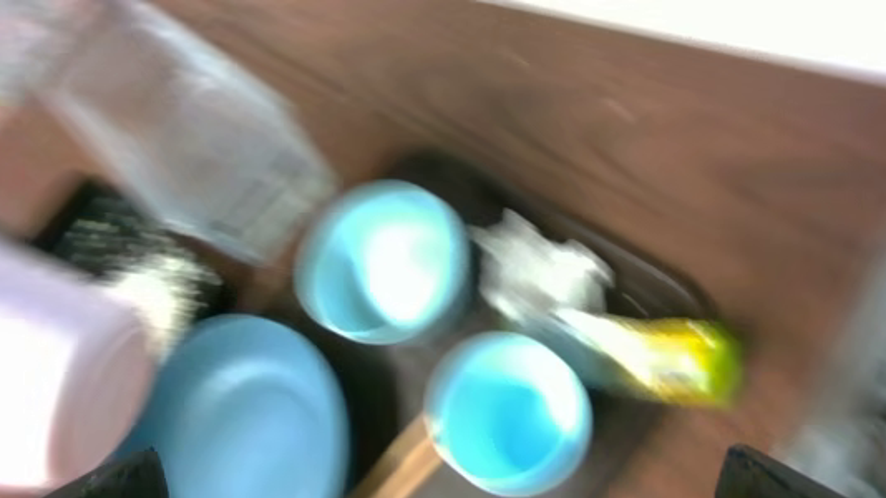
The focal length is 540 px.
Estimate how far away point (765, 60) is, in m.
0.398
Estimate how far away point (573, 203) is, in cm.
40.7
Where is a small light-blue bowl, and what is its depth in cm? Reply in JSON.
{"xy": [380, 266], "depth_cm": 43.8}
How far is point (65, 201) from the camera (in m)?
0.611
